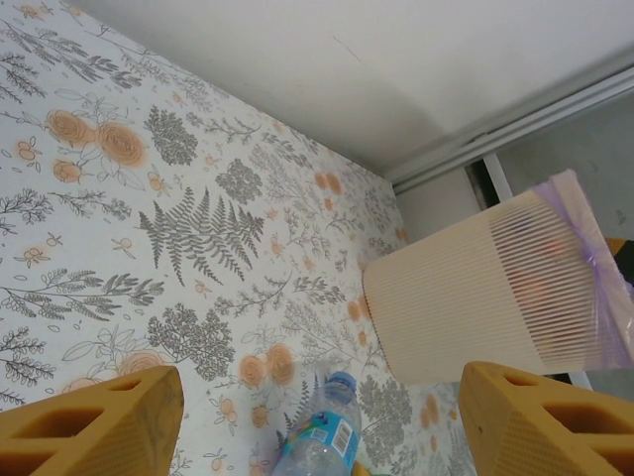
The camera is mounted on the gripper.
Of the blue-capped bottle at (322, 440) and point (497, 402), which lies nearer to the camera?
Point (497, 402), by the look of it.
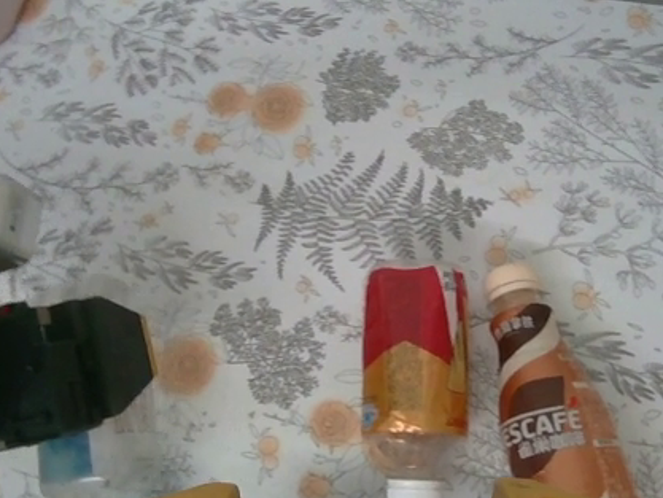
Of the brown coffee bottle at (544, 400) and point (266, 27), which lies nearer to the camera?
The brown coffee bottle at (544, 400), by the look of it.
